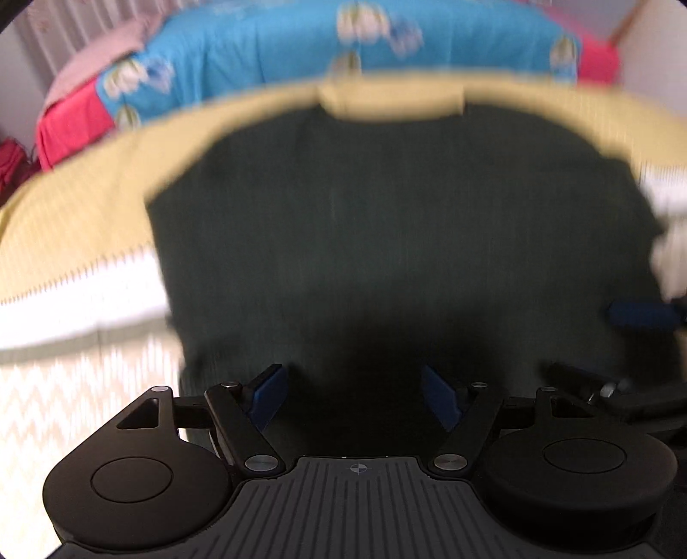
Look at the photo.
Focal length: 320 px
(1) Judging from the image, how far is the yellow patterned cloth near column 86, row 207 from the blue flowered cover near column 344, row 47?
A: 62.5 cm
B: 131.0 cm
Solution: A
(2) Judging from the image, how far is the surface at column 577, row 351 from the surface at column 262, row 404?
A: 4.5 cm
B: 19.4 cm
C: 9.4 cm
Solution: B
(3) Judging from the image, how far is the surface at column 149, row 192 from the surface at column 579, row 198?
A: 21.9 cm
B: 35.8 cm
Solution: B
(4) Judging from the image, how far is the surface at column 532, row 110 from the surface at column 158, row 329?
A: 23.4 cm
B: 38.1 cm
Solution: B
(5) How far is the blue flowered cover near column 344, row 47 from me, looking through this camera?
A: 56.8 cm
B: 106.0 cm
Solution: A
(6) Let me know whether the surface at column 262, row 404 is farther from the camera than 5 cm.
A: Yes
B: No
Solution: A
